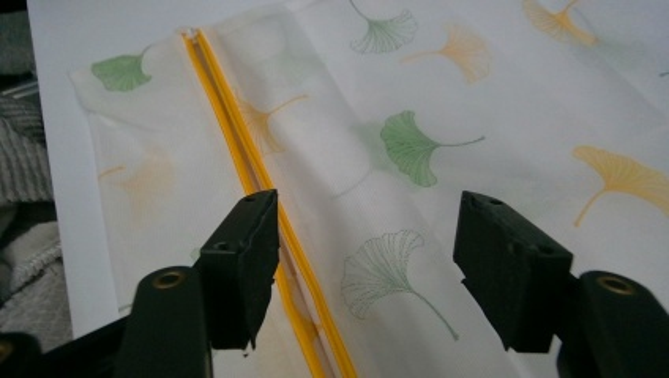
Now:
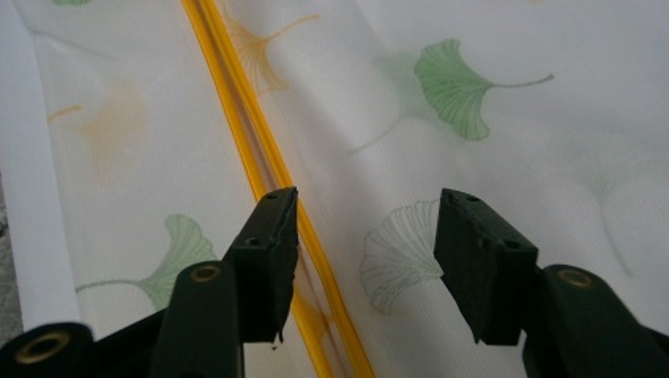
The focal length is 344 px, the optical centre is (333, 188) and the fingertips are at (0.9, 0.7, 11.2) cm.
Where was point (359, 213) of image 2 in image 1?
[339, 243]
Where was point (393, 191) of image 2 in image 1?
[365, 226]
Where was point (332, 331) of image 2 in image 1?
[320, 335]
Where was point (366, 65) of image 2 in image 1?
[344, 132]
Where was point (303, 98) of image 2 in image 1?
[296, 157]
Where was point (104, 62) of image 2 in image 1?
[143, 132]
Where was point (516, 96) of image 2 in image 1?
[457, 153]
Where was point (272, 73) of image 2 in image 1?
[272, 139]
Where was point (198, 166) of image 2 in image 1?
[215, 210]
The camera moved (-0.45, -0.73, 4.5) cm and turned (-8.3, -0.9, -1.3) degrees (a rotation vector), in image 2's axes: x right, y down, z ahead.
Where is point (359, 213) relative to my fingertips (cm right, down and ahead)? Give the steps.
Match in image 1: (339, 243)
Lens distortion: small
Without the rotation = (339, 243) rotated by (8.3, 0.9, 1.3) degrees = (344, 193)
Disparity in y = 193 - 213 = -20 px
Pixels from centre = 193 - 188 = 5 px
Depth = (focal length * move down - pixels from centre * move ahead) / disparity = (344 * (-0.73) - 5 * 4.5) / (-20) = (-251.12 - 22.5) / (-20) = -273.62 / (-20) = 13.7 cm
Right of the camera = (x - centre x) * depth / focal length = (359 - 333) * 13.7 / 344 = 1.0 cm
Down from the camera = (y - centre y) * depth / focal length = (213 - 188) * 13.7 / 344 = 1.0 cm
Offset = (right, down, depth) - fingertips = (1.0, 1.0, 13.7) - (0.9, 0.7, 11.2) = (0.1, 0.3, 2.5) cm
Would closing now pinch that exact spot? no
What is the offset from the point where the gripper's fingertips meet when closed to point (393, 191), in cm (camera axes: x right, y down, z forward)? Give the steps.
Match in image 1: (365, 226)
Lens distortion: small
Without the rotation = (365, 226) rotated by (8.3, 0.9, 1.3) degrees = (370, 177)
Disparity in x = 370 - 393 = -23 px
Pixels from centre = 370 - 333 = 37 px
Depth = (focal length * move right - pixels from centre * move ahead) / disparity = (344 * (-0.45) - 37 * 4.5) / (-23) = (-154.8 - 166.5) / (-23) = -321.3 / (-23) = 14.0 cm
Right of the camera = (x - centre x) * depth / focal length = (393 - 333) * 14.0 / 344 = 2.4 cm
Down from the camera = (y - centre y) * depth / focal length = (191 - 188) * 14.0 / 344 = 0.1 cm
Offset = (right, down, depth) - fingertips = (2.4, 0.1, 14.0) - (0.9, 0.7, 11.2) = (1.5, -0.6, 2.8) cm
Would closing now pinch that exact spot? no
